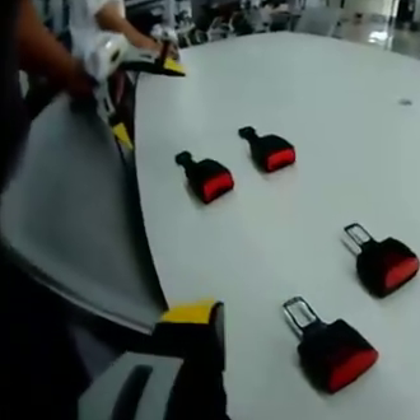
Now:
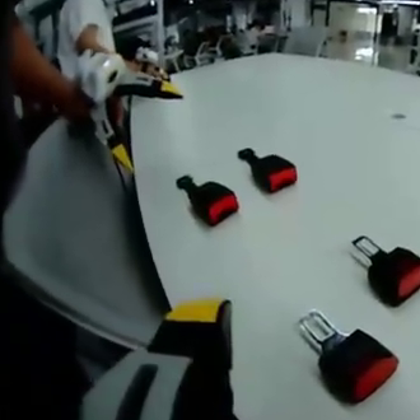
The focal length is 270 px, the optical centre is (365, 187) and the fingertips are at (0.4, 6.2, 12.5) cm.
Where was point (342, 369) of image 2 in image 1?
[321, 357]
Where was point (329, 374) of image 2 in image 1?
[307, 362]
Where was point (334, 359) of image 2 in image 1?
[313, 347]
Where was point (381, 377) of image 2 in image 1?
[359, 369]
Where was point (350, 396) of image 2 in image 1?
[327, 385]
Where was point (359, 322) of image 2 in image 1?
[342, 312]
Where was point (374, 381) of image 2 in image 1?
[352, 372]
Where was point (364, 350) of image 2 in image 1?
[344, 341]
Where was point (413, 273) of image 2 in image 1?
[402, 265]
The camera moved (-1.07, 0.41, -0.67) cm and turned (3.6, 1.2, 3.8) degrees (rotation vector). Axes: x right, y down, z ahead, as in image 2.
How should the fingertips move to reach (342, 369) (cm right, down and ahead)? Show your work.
In image 1: (321, 357)
Lens distortion: too large to triangulate
Depth by eye ≈ 16.7 cm
Right of the camera ≈ -1.7 cm
Down from the camera ≈ 13.5 cm
Offset = (right, down, depth) - fingertips = (-1.7, 13.5, 16.7) - (0.4, 6.2, 12.5) = (-2.1, 7.3, 4.2) cm
Between the fingers? no
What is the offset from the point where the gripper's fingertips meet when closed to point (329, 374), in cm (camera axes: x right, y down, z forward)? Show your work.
In image 1: (307, 362)
Lens distortion: large, but it has little effect on this depth
Corrected for the turn = (307, 362) rotated by (-3.6, -1.2, -3.8) degrees = (311, 392)
Disparity in x = 311 - 329 = -18 px
Pixels from centre = 311 - 365 = -54 px
Depth = (focal length × move right - pixels from centre × move ahead) / disparity = (270 × (-1.07) - (-54) × (-0.67)) / (-18) = (-288.9 - 36.18) / (-18) = -325.08 / (-18) = 18.1 cm
Right of the camera ≈ -3.0 cm
Down from the camera ≈ 15.4 cm
Offset = (right, down, depth) - fingertips = (-3.0, 15.4, 18.1) - (0.4, 6.2, 12.5) = (-3.4, 9.2, 5.6) cm
Between the fingers? no
